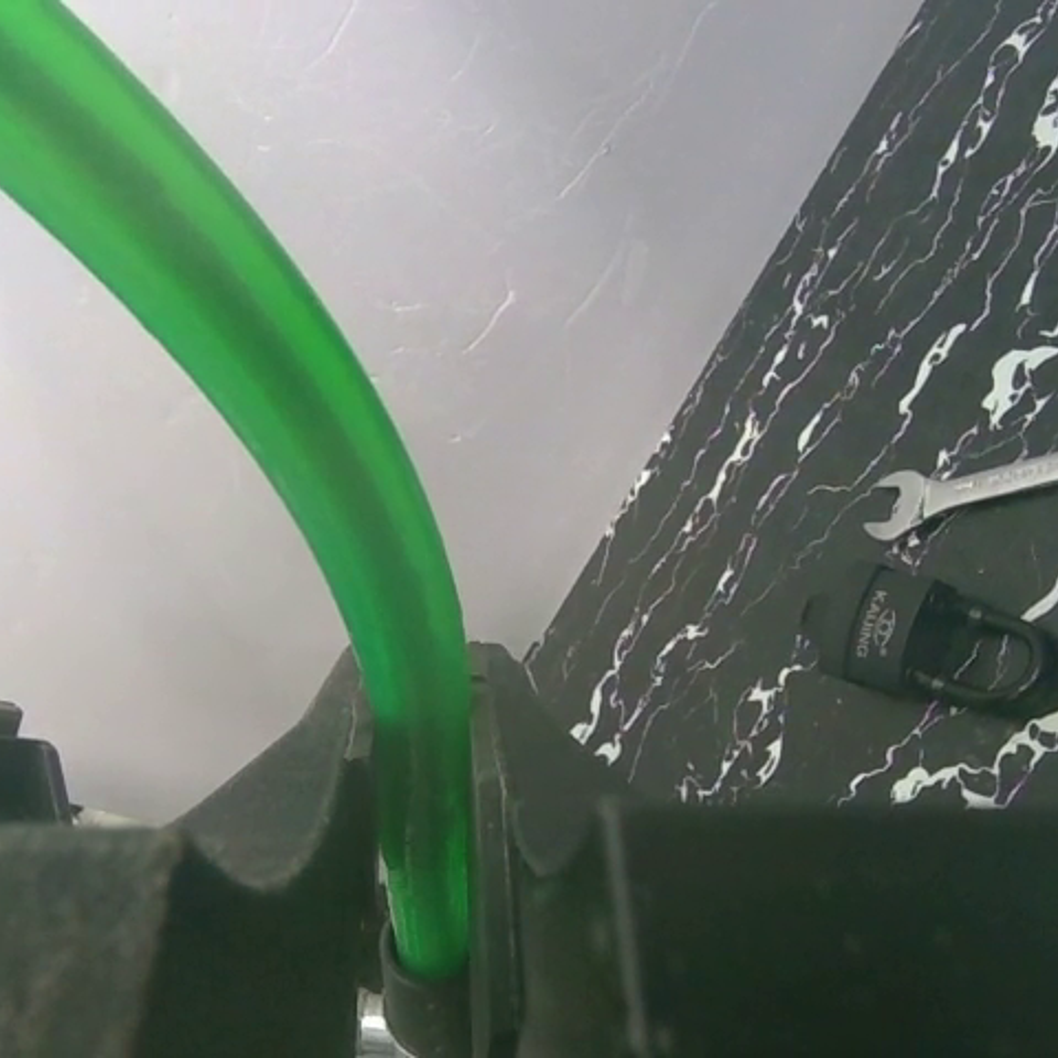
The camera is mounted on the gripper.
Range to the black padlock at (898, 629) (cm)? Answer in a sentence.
The depth is 41.9cm.
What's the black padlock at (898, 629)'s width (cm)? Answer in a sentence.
That'd be about 5.1cm.
